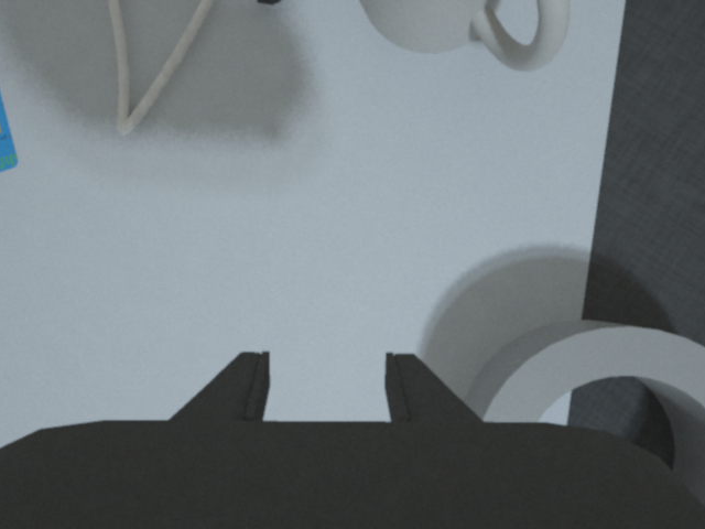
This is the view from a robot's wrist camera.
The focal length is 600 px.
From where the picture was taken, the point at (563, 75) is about 26.8 cm away.
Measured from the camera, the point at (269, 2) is 27.4 cm away.
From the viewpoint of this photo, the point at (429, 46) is 26.4 cm away.
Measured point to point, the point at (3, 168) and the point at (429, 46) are 20.6 cm apart.
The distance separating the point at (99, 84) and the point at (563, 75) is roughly 21.4 cm.
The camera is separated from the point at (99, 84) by 28.0 cm.
